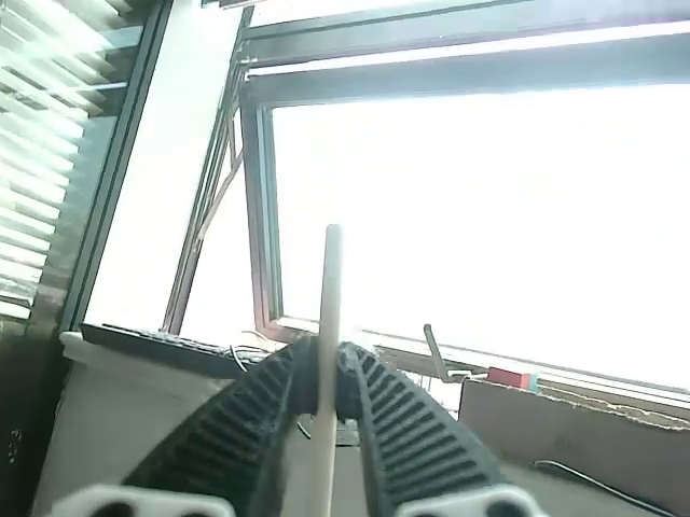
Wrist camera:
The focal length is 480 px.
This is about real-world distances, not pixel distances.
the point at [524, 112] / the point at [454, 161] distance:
12.3 cm
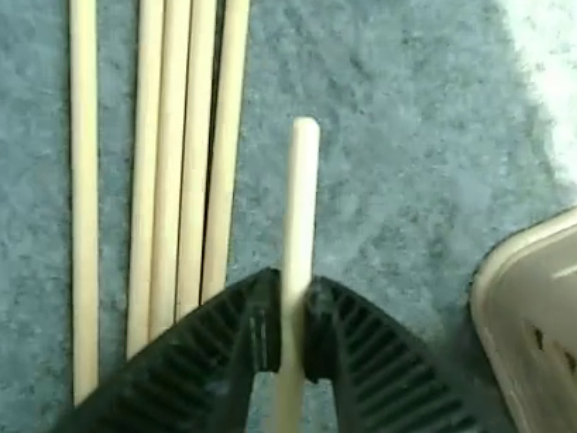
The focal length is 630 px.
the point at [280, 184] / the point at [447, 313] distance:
5.7 cm
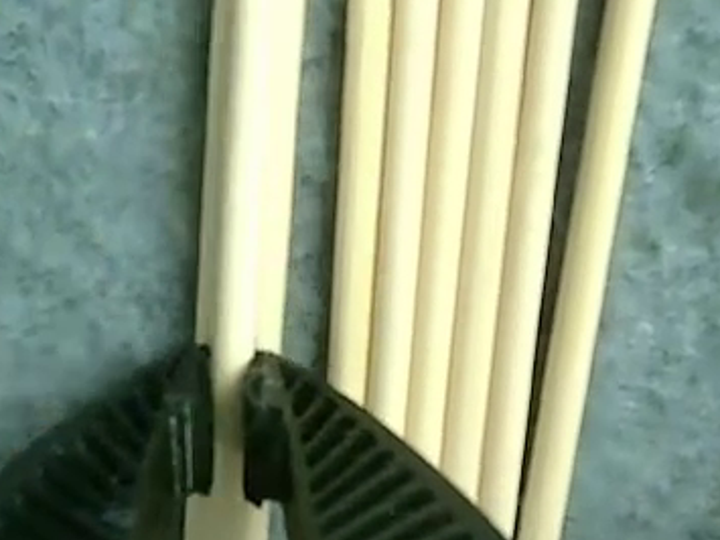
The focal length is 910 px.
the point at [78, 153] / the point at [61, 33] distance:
1.5 cm
